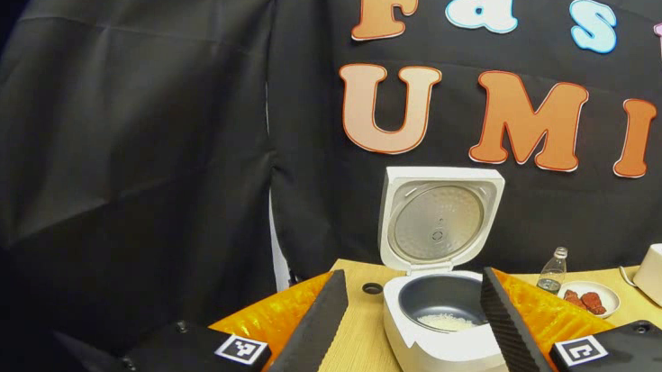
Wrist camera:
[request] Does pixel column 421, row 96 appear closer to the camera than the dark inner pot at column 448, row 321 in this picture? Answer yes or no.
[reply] no
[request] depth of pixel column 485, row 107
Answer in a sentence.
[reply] Along the camera's viewing axis, pixel column 485, row 107 is 710 millimetres out.
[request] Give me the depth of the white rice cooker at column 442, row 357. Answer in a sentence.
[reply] Looking through the camera, the white rice cooker at column 442, row 357 is about 306 millimetres away.
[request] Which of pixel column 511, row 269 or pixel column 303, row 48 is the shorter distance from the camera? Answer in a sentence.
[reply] Out of pixel column 511, row 269 and pixel column 303, row 48, closest to the camera is pixel column 511, row 269.
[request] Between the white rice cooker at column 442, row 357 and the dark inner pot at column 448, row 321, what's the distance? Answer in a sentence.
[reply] The actual distance between the white rice cooker at column 442, row 357 and the dark inner pot at column 448, row 321 is close to 335 millimetres.
